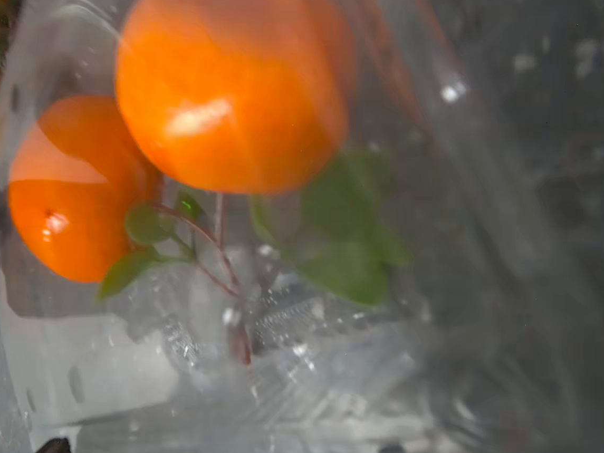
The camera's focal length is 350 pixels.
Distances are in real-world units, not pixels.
**distance the spot at <576, 126> and the spot at <525, 145>**
approximately 9 mm

**distance the spot at <434, 316> and the spot at <523, 353>**
approximately 21 mm

**distance the spot at <283, 113> and the spot at <473, 377>**
approximately 84 mm

**depth of the spot at <283, 113>**
approximately 90 mm

**Say whether the spot at <2, 21> sits closer to the lens than the spot at <473, 377> does. True or false?**
false

**What is the depth value of the spot at <523, 353>?**
approximately 102 mm

